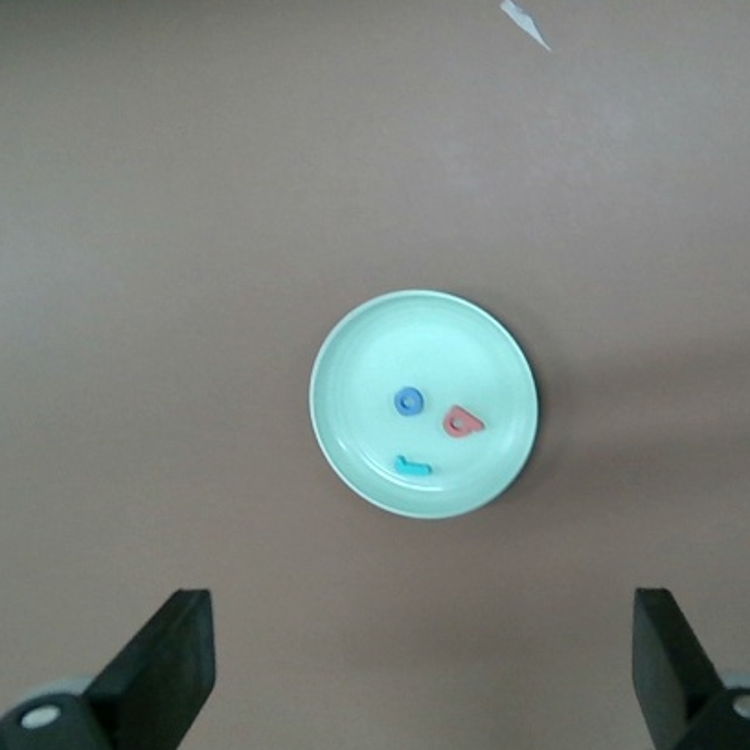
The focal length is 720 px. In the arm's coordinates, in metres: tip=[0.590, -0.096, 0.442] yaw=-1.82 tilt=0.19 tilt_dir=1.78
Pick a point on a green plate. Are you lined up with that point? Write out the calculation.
Green plate: pixel (484, 357)
Where the gripper would land: (551, 317)
Gap right in the picture ~ -0.057 m
Gap up in the picture ~ -0.034 m
Picture right, in the arm's axes = (cos(yaw), sin(yaw)) = (cos(-1.82), sin(-1.82)) = (-0.247, -0.969)
Picture up, in the arm's axes = (-sin(yaw), cos(yaw)) = (0.969, -0.247)
Move = gap right * picture right + gap up * picture up = -0.057 * (-0.247, -0.969) + (-0.034) * (0.969, -0.247) = (-0.019, 0.064) m
New position = tip + move = (0.590, -0.096) + (-0.019, 0.064) = (0.571, -0.032) m
Length of the move = sqrt((-0.019)**2 + 0.064**2) = 0.067 m
Lined up (within 0.02 m)? 0.067 >= 0.02, so no
